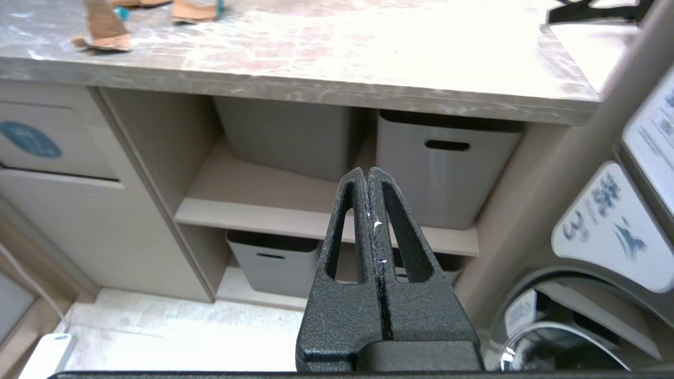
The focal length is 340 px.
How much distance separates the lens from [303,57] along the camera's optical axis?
0.492 meters

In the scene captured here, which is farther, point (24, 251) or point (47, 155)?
point (24, 251)

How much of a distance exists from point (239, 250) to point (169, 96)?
43.1 cm

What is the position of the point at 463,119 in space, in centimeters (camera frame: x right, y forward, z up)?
(22.1, 60.4, 12.2)

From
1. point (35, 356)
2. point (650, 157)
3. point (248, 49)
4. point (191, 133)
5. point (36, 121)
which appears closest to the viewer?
point (650, 157)

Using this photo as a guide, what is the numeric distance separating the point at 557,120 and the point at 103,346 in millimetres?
1315

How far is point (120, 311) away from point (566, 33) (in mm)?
1404

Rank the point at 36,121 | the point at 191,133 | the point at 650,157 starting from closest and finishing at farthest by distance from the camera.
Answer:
the point at 650,157 → the point at 36,121 → the point at 191,133

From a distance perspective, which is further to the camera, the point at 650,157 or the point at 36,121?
the point at 36,121

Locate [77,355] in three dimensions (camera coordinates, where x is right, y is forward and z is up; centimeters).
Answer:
(-79.3, 102.9, -51.0)

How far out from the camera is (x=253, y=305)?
45.00 inches

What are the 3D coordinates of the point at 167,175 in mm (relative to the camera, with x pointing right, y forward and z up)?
(-394, 788, 30)

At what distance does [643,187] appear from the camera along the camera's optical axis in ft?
1.147

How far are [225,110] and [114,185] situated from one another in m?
0.294

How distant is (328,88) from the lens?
1.513 ft

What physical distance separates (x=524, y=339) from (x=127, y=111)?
78.7cm

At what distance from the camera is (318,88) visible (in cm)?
46.3

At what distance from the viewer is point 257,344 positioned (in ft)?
3.469

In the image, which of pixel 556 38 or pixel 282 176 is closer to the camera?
pixel 556 38

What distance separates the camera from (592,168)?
50.1cm

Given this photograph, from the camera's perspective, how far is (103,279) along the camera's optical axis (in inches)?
44.08

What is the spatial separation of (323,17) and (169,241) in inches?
25.93

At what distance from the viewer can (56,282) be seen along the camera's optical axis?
1055 mm
